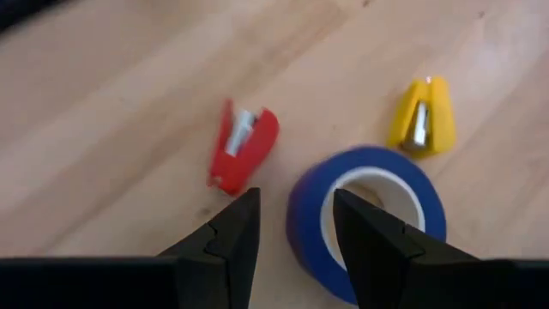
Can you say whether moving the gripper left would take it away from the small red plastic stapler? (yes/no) no
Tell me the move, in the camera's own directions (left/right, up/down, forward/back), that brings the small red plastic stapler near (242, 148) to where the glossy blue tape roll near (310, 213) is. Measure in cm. right 2.7 cm, down 2.5 cm, back 0.8 cm
